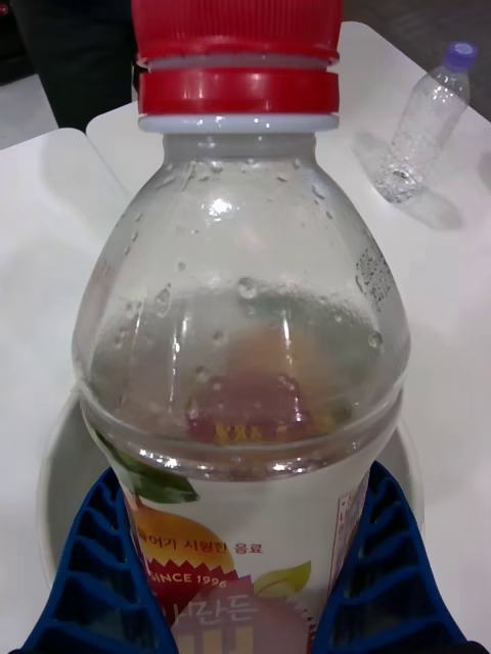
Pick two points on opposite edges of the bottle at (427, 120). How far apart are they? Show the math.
Physical size ≈ 6.5 cm
Edges: (405, 109), (450, 133)
Apparent size = √((450 − 405)² + (133 − 109)²) = 51 px
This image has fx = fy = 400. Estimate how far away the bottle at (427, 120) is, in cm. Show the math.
Depth = focal length × physical size ÷ apparent size = 400 × 6.5 ÷ 51 = 51.0 cm
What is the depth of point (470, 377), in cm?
49.1
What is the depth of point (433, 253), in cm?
57.0
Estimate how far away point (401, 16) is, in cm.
217.3
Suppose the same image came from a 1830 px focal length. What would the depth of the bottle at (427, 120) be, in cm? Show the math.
Depth = focal length × physical size ÷ apparent size = 1830 × 6.5 ÷ 51 = 233.2 cm
